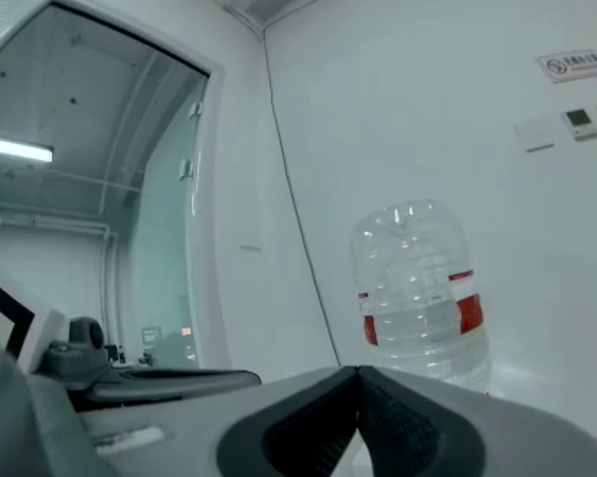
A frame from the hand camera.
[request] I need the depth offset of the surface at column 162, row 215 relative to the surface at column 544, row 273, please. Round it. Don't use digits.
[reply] seventy-nine centimetres
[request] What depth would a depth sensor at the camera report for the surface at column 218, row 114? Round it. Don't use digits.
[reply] one hundred centimetres
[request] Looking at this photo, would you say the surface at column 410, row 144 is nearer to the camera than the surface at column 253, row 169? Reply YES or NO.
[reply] YES
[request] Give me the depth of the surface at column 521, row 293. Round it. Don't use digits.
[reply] thirty-four centimetres
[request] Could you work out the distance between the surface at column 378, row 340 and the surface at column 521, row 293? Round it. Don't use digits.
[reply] thirty-nine centimetres
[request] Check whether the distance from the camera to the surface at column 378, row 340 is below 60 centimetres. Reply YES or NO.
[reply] YES
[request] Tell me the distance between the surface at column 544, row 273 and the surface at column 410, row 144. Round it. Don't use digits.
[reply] fifty-three centimetres
